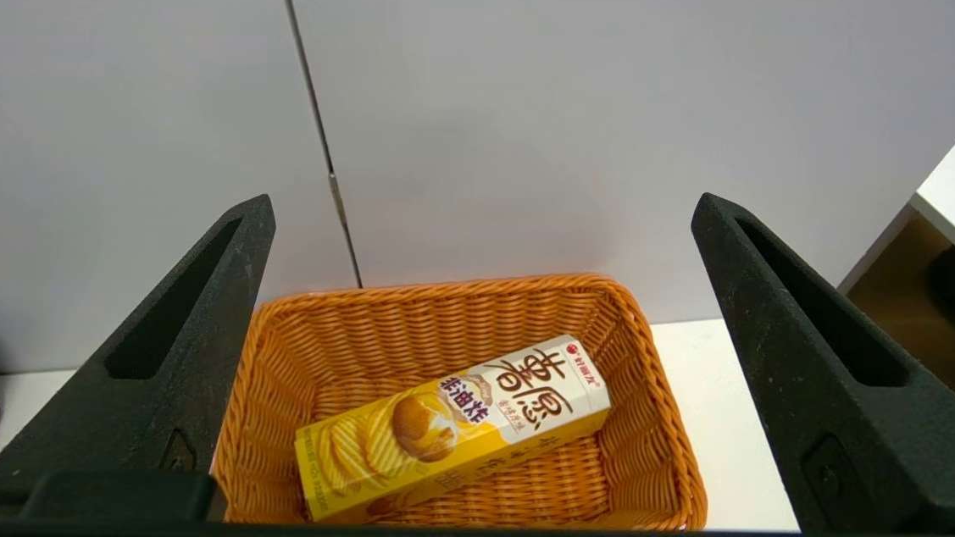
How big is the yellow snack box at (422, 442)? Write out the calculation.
True size ≈ 21.4 cm
Endpoints: (303, 485), (602, 378)
Size in the image = √((602 − 303)² + (485 − 378)²) = 318 px
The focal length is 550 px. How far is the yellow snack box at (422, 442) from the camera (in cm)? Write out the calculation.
Distance from the camera = focal length × true size / size in the image = 550 × 21.4 / 318 = 37.0 cm
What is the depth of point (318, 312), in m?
0.437
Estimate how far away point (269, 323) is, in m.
0.425
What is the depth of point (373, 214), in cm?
38.2
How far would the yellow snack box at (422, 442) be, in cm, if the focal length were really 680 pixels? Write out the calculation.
Distance from the camera = focal length × true size / size in the image = 680 × 21.4 / 318 = 45.8 cm
